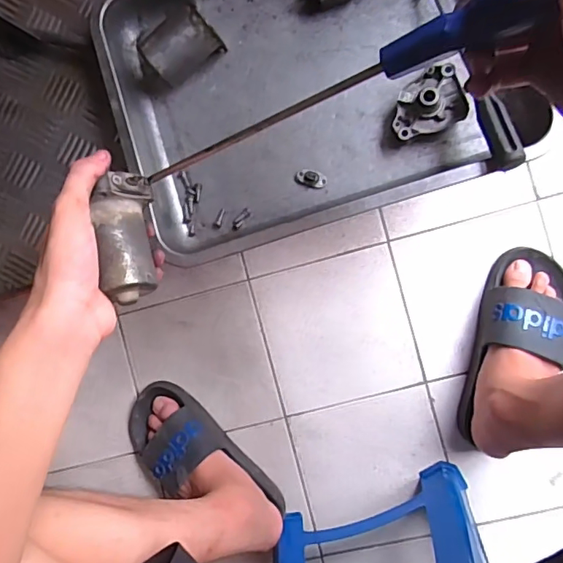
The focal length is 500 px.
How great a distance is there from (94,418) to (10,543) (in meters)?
0.464

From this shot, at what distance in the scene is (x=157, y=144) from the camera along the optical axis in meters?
0.524

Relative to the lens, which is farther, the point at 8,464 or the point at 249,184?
the point at 249,184

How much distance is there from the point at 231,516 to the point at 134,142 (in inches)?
17.21

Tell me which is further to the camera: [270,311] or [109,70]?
[270,311]

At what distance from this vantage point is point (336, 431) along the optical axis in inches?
27.47

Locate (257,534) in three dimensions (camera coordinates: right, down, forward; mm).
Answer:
(-30, 315, 624)

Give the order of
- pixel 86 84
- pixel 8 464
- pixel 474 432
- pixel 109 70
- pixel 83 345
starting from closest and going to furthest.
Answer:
pixel 8 464, pixel 83 345, pixel 109 70, pixel 86 84, pixel 474 432

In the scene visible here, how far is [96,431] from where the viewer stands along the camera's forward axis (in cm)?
73.6

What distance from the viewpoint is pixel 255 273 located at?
27.83 inches

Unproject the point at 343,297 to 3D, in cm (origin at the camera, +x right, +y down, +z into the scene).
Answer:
(8.6, 2.2, 69.5)

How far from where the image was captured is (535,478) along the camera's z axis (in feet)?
2.240

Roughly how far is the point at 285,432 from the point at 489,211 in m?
0.415

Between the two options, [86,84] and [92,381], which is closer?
[86,84]

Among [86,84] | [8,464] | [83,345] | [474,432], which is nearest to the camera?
[8,464]

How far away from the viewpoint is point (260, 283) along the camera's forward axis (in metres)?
0.708

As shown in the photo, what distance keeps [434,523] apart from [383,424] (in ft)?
0.486

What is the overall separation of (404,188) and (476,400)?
322 mm

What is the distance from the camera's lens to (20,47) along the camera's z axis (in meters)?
0.545

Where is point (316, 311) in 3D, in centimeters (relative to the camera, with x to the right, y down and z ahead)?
(4.8, 4.1, 70.3)

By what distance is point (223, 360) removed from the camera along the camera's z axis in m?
0.717

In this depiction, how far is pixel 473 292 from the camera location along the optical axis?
26.77 inches

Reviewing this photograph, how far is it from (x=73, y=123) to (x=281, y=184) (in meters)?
0.240
